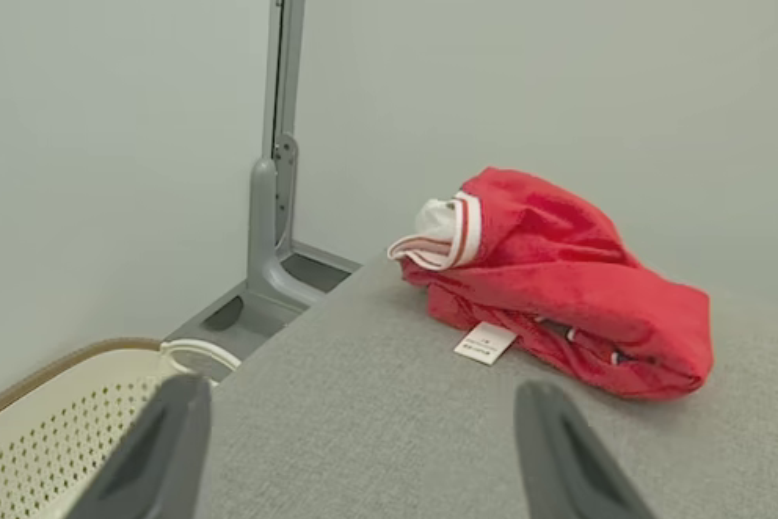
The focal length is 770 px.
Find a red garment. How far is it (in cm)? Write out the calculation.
Location: (521, 261)
Endpoints: (417, 218), (709, 342)
Apparent size = sqrt((709 - 417)^2 + (342 - 218)^2) = 317 px
Physical size ≈ 19.1 cm
Distance from the camera = focal length * physical size / apparent size = 770 * 19.1 / 317 = 46.4 cm
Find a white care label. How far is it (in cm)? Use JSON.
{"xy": [487, 339], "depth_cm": 45.5}
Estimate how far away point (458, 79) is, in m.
0.938
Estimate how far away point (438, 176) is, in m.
1.006
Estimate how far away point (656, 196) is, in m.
0.890
